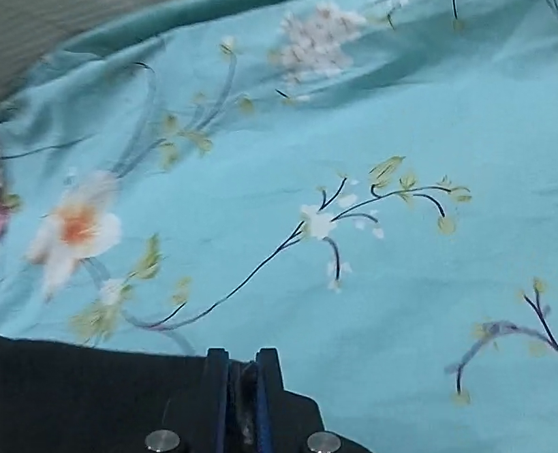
Q1. Pixel (71, 276) vs pixel (341, 341): is the first one nearer the camera? (Y/N)
A1. N.

Q2. hey which is further back, pixel (246, 272) or pixel (536, 410)
A2. Pixel (246, 272).

Q3. From where the camera is, is pixel (550, 150) the more distant one compared to pixel (554, 56)? (Y/N)
A3. N.

Q4. For this image, is pixel (127, 15) less than 20 cm away from the camera? (Y/N)
A4. N.

Q5. Could you tell me how far apart pixel (127, 15) and pixel (246, 272) really are?
A5. Roughly 27.0 cm.

